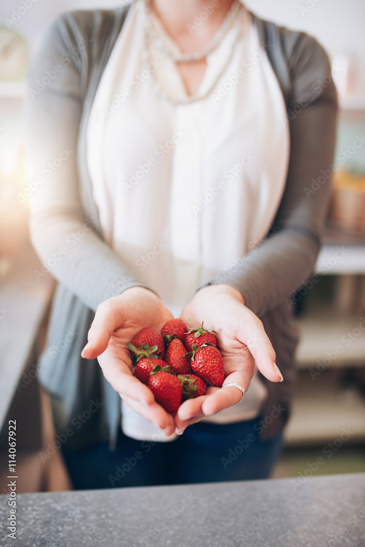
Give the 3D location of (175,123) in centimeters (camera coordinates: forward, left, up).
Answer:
(42, 1, 15)

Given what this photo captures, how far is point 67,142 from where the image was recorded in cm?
41

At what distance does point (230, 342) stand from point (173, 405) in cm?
7

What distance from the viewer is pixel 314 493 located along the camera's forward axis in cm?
39

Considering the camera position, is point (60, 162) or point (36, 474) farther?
point (36, 474)

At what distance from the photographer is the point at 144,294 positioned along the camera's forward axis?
357 millimetres

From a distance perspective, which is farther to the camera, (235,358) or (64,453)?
(64,453)

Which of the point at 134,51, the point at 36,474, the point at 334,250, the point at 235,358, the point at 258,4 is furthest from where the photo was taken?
the point at 334,250

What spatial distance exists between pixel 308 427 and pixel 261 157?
90 centimetres

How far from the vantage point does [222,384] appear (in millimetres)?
313

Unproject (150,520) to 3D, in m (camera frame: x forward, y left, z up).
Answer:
(0.36, 0.03, -0.21)

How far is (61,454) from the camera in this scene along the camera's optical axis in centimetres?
52

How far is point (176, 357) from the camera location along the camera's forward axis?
326mm

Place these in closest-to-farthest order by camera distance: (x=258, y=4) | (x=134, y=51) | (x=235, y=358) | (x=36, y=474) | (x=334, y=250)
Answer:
(x=235, y=358), (x=134, y=51), (x=36, y=474), (x=258, y=4), (x=334, y=250)

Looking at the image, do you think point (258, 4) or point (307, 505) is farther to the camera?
point (258, 4)

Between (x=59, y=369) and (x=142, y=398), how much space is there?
0.21m

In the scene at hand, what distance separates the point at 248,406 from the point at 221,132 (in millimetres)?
323

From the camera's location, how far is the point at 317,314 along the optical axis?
1.17 metres

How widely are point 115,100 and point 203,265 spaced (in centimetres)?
19

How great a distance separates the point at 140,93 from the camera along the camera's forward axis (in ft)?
1.36

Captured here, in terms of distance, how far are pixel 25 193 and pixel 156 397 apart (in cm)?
36

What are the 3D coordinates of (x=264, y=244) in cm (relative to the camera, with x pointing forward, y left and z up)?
(46, -9, 3)

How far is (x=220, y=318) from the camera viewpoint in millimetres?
344
